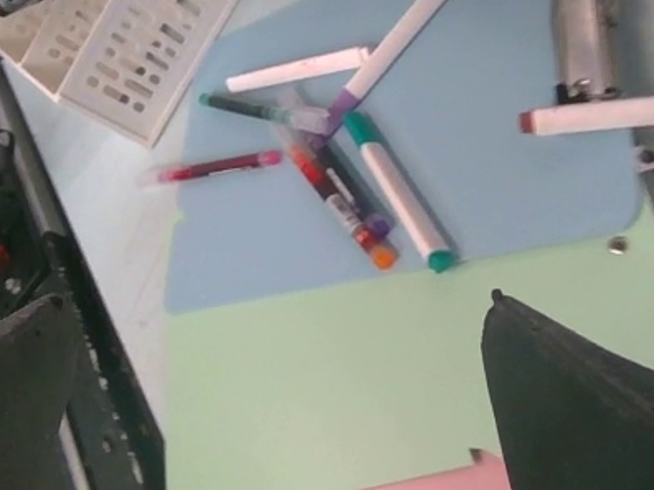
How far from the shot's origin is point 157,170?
0.542 m

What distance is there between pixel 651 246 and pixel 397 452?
0.148m

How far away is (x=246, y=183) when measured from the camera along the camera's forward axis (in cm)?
47.3

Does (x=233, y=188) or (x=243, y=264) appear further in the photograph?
(x=233, y=188)

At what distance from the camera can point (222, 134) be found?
507 millimetres

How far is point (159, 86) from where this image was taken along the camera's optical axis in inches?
21.19

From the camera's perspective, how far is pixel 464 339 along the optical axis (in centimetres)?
34.3

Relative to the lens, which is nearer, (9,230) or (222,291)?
(222,291)

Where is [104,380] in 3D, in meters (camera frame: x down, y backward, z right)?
(0.099, -0.515, -0.163)

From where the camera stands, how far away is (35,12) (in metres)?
0.604

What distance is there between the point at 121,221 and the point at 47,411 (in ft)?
1.457

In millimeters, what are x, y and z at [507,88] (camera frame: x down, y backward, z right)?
(-81, -370, 92)

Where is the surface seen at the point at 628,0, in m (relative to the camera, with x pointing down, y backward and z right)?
(-0.120, -0.353, 0.147)

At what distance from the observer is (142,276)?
0.518 m

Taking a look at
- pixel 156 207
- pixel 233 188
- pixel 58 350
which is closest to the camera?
pixel 58 350

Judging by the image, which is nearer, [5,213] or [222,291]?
[222,291]

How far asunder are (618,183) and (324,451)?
0.636 feet

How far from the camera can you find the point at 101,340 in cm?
53.6

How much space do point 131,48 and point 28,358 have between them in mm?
436

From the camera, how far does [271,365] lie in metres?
0.413

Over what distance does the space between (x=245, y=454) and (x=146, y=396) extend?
109 millimetres

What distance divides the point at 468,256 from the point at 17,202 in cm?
46.4

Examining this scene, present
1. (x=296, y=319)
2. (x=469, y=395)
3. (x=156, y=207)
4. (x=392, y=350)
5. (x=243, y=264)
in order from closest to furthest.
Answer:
(x=469, y=395)
(x=392, y=350)
(x=296, y=319)
(x=243, y=264)
(x=156, y=207)
